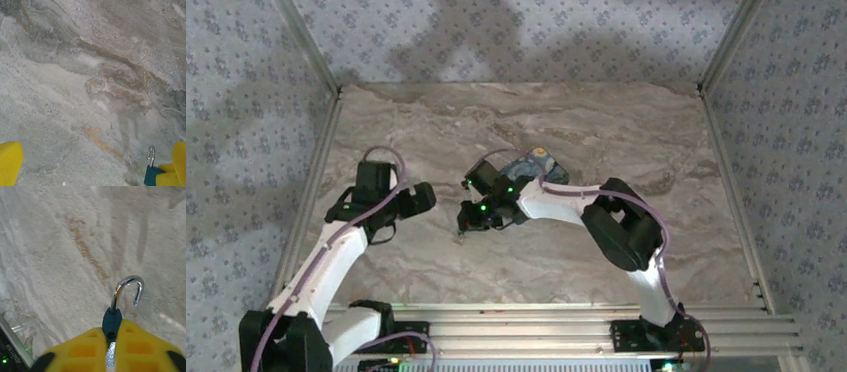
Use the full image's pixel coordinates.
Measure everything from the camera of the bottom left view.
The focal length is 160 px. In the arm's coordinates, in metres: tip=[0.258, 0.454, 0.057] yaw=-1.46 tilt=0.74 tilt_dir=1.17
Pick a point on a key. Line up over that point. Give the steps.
Key: pixel (111, 322)
Spot straight below the gripper: (138, 315)
Offset right in the image ≈ 0.001 m
Offset up in the image ≈ 0.008 m, ignoring height (the point only appears below the landing spot because of the viewpoint)
Image right, in the arm's axes = (cos(yaw), sin(yaw)) = (cos(-1.46), sin(-1.46)) = (0.111, -0.994)
Image up, in the arm's axes = (-sin(yaw), cos(yaw)) = (0.994, 0.111)
Move = offset right * image right + offset up * image up = 0.001 * (0.111, -0.994) + 0.008 * (0.994, 0.111) = (0.008, 0.000) m
Target = tip + move = (0.258, 0.454) + (0.008, 0.000) = (0.266, 0.454) m
Length of the move = sqrt(0.008^2 + 0.000^2) = 0.008 m
Lined up already (within 0.02 m)? 0.008 < 0.02, so yes
